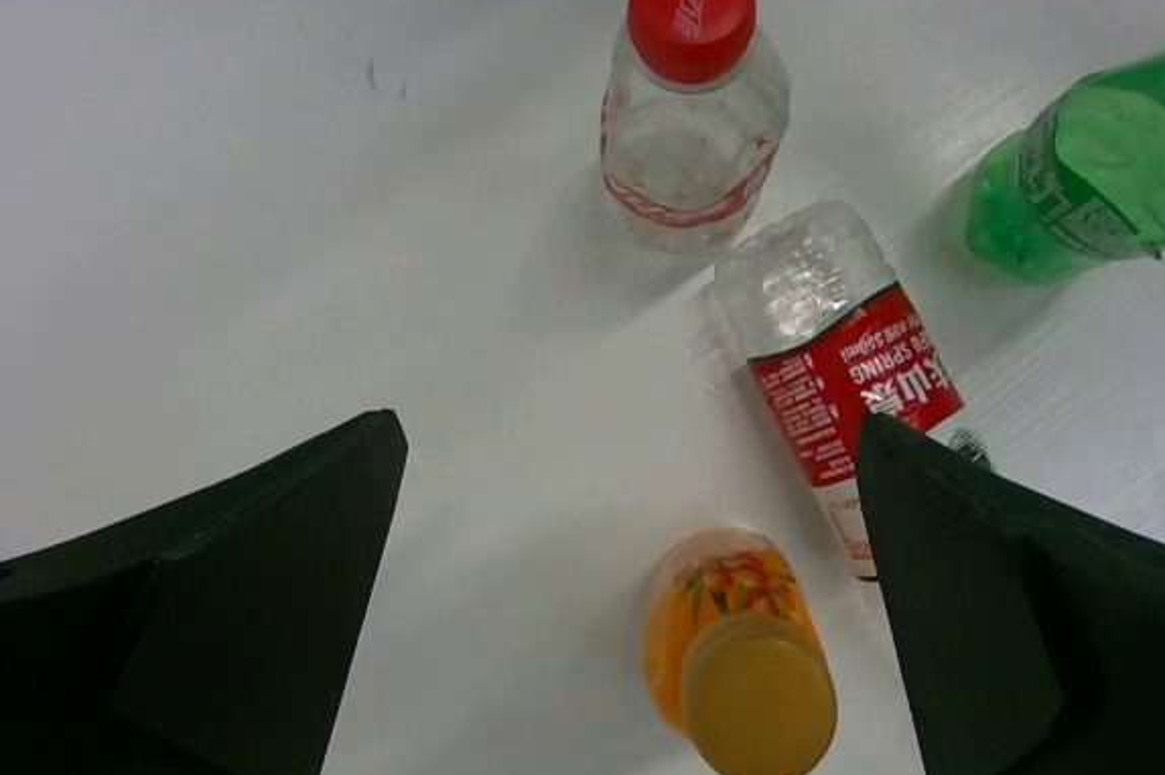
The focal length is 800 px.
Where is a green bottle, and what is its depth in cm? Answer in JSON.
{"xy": [1117, 171], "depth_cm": 23.0}
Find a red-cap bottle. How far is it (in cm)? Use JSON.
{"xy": [691, 100], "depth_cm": 19.9}
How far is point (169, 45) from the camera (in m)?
0.35
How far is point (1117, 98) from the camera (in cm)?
22.5
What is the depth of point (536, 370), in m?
0.33
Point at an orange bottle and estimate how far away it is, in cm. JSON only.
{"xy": [735, 662], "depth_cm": 20.4}
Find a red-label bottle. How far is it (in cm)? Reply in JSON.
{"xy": [843, 384], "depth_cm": 26.7}
